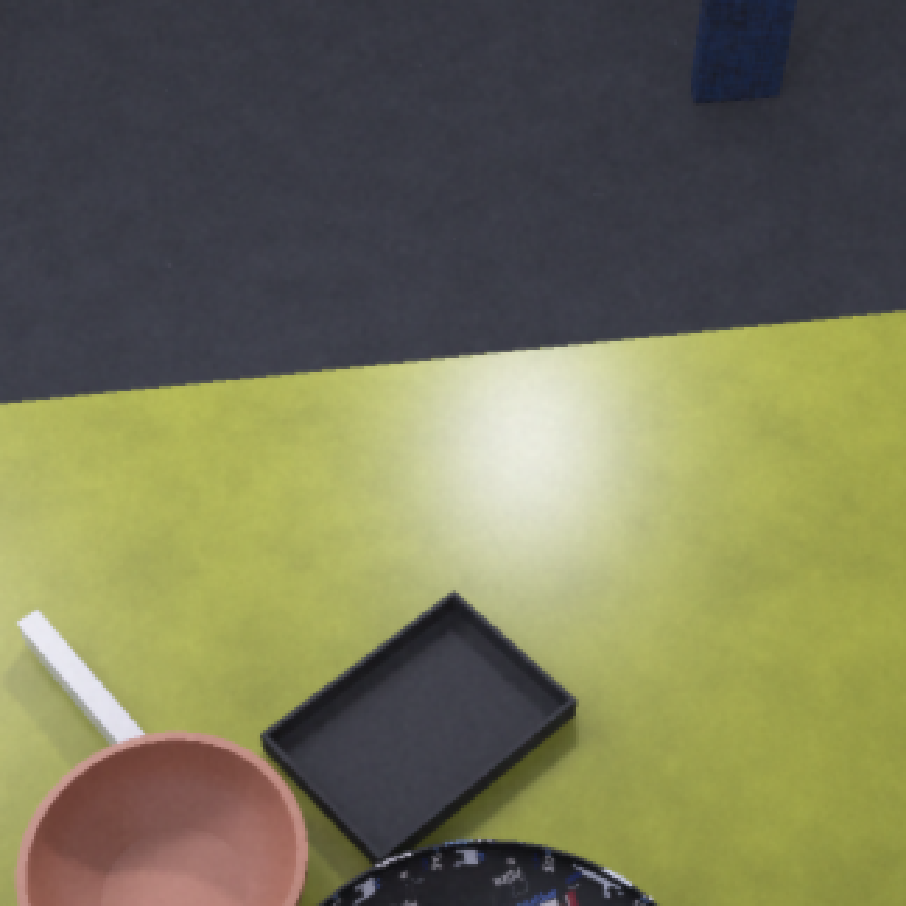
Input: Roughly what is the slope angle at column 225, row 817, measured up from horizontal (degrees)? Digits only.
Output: 32
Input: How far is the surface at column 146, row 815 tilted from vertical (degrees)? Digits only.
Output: 58
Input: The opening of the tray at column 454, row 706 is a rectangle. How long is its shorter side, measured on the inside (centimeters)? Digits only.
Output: 8.8
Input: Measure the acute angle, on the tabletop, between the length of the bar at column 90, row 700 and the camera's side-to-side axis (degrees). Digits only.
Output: 49
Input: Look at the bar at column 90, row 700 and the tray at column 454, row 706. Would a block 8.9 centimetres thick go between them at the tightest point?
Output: No
